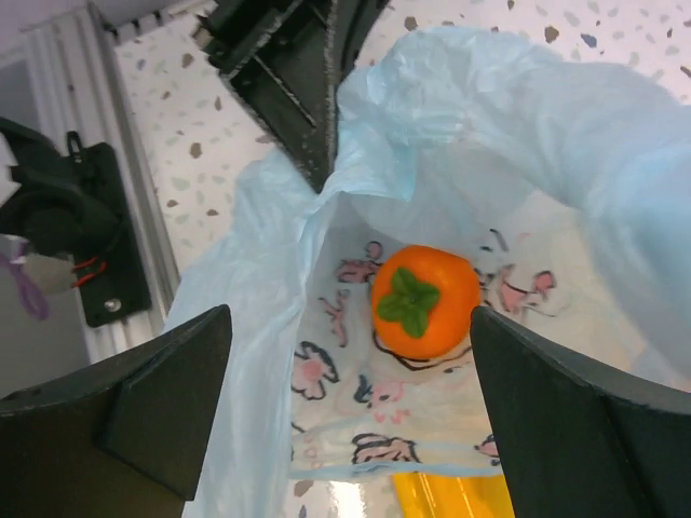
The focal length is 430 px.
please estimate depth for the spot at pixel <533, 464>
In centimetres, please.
Estimated at 9.6 centimetres.

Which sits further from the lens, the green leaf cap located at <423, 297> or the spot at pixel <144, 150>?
The spot at pixel <144, 150> lies farther out.

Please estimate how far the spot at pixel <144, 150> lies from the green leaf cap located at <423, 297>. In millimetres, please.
They're about 370 millimetres apart.

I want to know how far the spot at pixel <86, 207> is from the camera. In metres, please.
That's 0.388 metres.

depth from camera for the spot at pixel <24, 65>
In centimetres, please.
51.3 centimetres from the camera.

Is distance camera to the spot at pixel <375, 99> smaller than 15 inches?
yes

